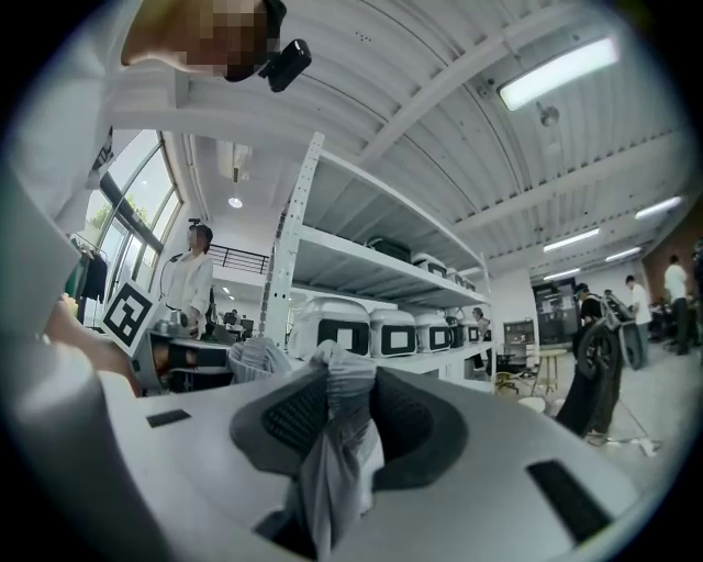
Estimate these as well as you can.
how far away is the surface at x=313, y=323 from the camera in this shot
Answer in cm. Answer: 60 cm
how far away is the surface at x=249, y=284 from the camera in this shot
Answer in cm. Answer: 548 cm
how far away is the surface at x=444, y=189 from the camera in this shot
Answer in cm. Answer: 187 cm
